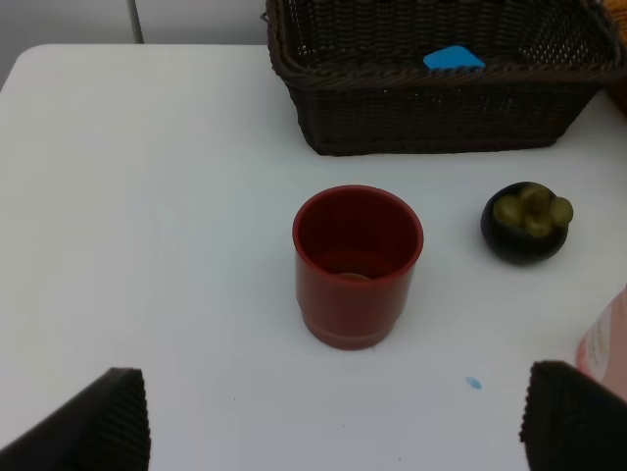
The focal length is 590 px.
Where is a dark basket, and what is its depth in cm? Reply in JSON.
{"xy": [347, 56], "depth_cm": 62.4}
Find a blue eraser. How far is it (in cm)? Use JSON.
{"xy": [456, 56], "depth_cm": 59.1}
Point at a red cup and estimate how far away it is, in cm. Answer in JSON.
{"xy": [356, 233], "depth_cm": 41.6}
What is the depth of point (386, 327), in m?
0.400
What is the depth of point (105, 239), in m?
0.462
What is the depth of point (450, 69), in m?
0.458
